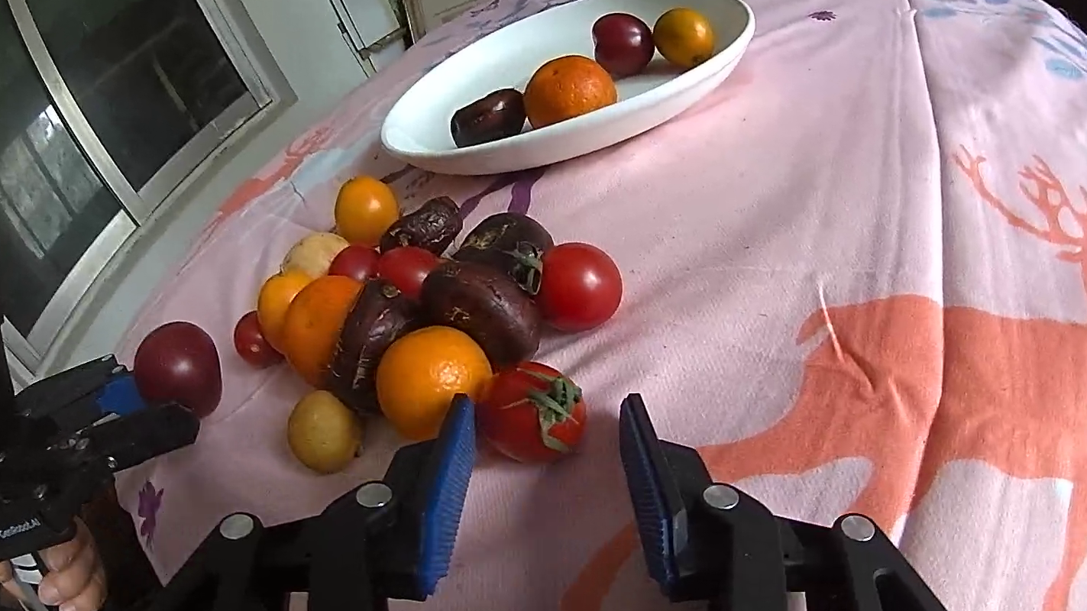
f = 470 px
(1) Let me know whether the red tomato exceeds 6 centimeters in width.
A. Yes B. No
Solution: B. No
(2) From this vantage point, how far off is the red tomato?
A. 11.5 centimeters B. 5.9 centimeters C. 22.5 centimeters
Solution: A. 11.5 centimeters
